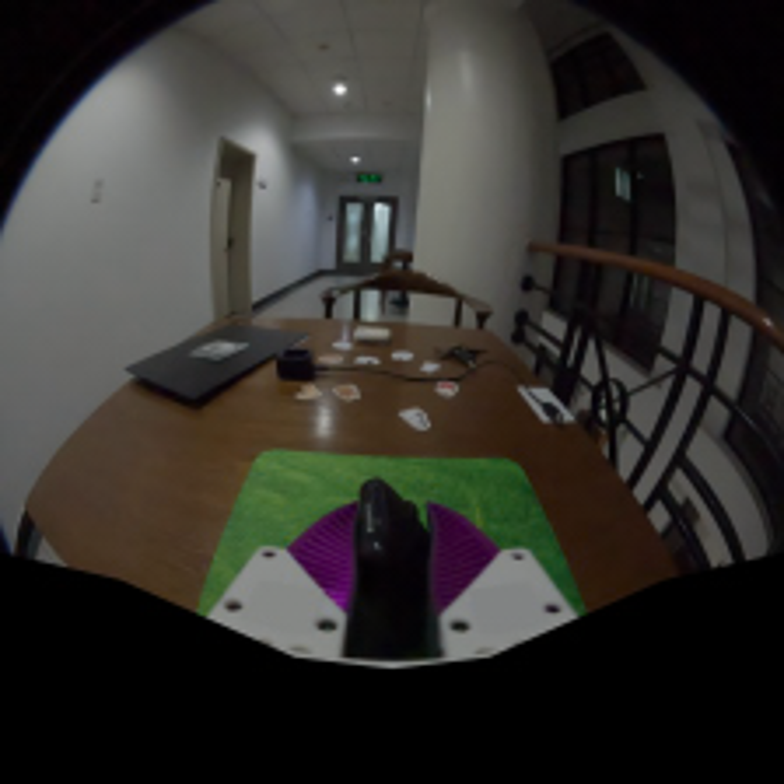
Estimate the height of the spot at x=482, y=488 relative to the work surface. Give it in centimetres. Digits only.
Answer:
0.0
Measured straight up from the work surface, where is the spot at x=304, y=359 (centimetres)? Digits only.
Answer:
2.9
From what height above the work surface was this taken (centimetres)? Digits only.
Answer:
18.9
